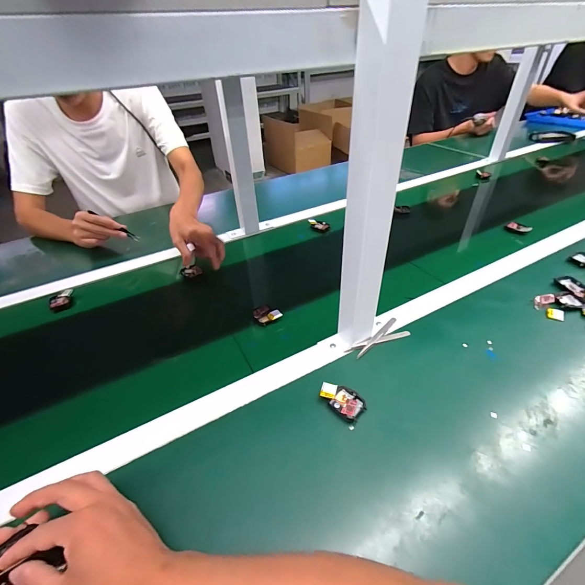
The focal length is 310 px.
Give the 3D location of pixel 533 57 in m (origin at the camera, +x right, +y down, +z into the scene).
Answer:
(0.694, -0.676, 0.891)

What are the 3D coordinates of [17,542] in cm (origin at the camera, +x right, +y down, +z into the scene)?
(-23.1, 21.0, 25.9)

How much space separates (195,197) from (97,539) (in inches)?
26.79

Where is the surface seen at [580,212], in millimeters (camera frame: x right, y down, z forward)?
(795, -222, 855)

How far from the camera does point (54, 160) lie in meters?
0.818

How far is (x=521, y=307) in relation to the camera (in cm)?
52.7

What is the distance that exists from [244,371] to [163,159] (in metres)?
0.755

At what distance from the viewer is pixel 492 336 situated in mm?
483

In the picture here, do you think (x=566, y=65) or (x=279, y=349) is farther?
(x=566, y=65)

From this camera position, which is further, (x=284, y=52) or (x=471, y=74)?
(x=471, y=74)

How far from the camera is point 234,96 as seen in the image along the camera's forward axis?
596 mm

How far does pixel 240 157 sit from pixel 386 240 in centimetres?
42.7

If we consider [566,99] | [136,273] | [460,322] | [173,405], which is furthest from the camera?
[566,99]

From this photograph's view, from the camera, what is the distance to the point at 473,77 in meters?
1.396

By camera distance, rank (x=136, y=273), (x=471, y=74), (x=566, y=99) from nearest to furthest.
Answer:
1. (x=136, y=273)
2. (x=566, y=99)
3. (x=471, y=74)

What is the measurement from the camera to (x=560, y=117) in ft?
4.493

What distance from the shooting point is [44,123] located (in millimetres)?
779

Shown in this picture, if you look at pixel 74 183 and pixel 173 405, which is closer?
pixel 173 405

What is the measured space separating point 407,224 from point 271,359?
1475 millimetres

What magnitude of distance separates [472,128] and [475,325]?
1.179 meters

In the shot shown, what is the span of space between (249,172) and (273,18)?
0.470m

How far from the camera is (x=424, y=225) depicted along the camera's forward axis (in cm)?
175.1

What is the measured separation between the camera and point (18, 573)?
0.822 ft
